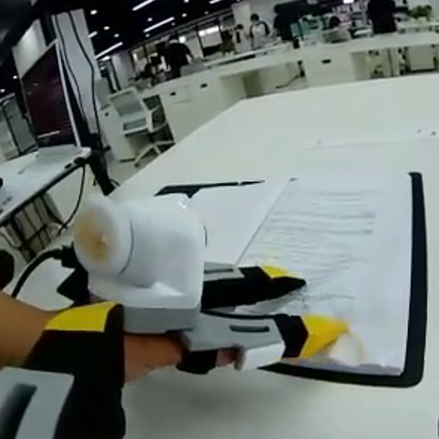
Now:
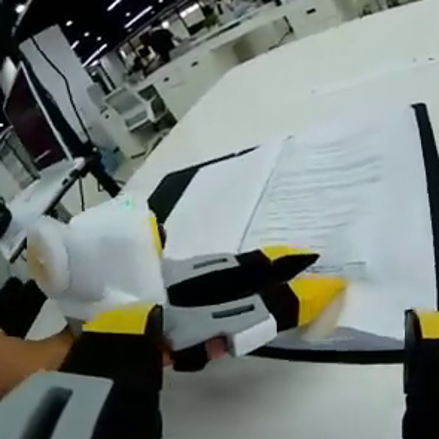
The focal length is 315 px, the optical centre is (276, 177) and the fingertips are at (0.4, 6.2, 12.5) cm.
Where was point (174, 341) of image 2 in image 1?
[191, 342]
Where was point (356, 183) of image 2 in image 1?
[350, 233]
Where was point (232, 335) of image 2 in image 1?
[246, 350]
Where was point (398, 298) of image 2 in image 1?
[377, 335]
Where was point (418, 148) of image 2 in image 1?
[409, 212]
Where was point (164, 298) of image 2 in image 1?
[198, 300]
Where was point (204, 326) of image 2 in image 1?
[221, 335]
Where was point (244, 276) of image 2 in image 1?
[246, 290]
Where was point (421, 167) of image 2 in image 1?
[410, 229]
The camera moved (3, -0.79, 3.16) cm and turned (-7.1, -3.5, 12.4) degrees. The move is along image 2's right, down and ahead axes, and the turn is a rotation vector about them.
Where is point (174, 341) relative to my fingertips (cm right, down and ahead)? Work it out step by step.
Match in image 1: (191, 342)
Lens distortion: too large to triangulate
Depth: about 15.1 cm
Right of the camera: about -5.7 cm
Down from the camera: about 9.1 cm
From the fingertips = (right, down, depth) - fingertips = (-5.7, 9.1, 15.1) - (0.4, 6.2, 12.5) = (-6.1, 2.9, 2.6) cm
Is that point where the fingertips would close? no
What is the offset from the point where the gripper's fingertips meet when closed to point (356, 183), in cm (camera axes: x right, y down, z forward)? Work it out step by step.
Match in image 1: (350, 233)
Lens distortion: small
With the camera's turn undone = (350, 233) rotated by (7.1, 3.5, -12.4) degrees = (376, 175)
Shift in x = 376 - 356 = 20 px
Pixels from centre = 376 - 276 = 100 px
Depth = (focal length * move right - pixels from centre * move ahead) / shift = (315 * 3 - 100 * 3.16) / 20 = (945 - 316) / 20 = 629 / 20 = 31.4 cm
Right of the camera = (x - centre x) * depth / focal length = (356 - 276) * 31.4 / 315 = 8.0 cm
Down from the camera = (y - centre y) * depth / focal length = (183 - 177) * 31.4 / 315 = 0.6 cm
From the fingertips = (right, down, depth) - fingertips = (8.0, 0.6, 31.4) - (0.4, 6.2, 12.5) = (7.6, -5.6, 18.9) cm
Is that point where the fingertips would close? no
